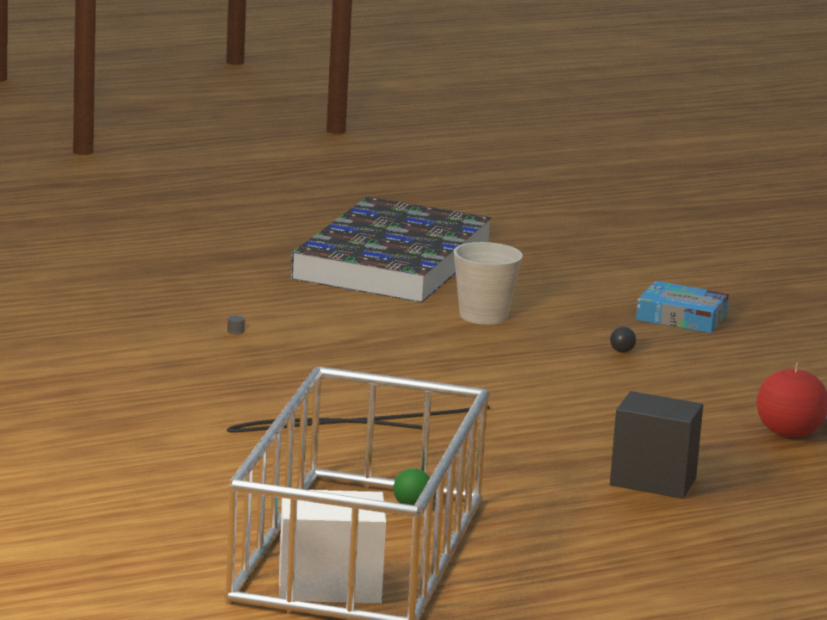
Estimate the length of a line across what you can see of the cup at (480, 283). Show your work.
Real size ≈ 6.8 cm
Endpoints: (457, 283), (515, 283)
Size in pixels = 515 - 457 = 58 px
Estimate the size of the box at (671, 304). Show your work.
Real size ≈ 10.9 cm
Endpoints: (637, 299), (726, 314)
Size in pixels = sqrt((726 - 637)^2 + (314 - 299)^2) = 90 px
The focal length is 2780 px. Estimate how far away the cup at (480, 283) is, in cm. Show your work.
Depth = focal length * real size / size in pixels = 2780 * 6.8 / 58 = 325.9 cm
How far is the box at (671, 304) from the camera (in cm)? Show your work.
Depth = focal length * real size / size in pixels = 2780 * 10.9 / 90 = 336.7 cm
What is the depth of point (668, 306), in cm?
327.4
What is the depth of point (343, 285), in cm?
334.2
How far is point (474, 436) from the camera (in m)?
2.688
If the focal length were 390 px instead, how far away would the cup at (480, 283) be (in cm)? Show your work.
Depth = focal length * real size / size in pixels = 390 * 6.8 / 58 = 45.7 cm
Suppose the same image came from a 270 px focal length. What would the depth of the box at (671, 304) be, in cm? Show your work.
Depth = focal length * real size / size in pixels = 270 * 10.9 / 90 = 32.7 cm
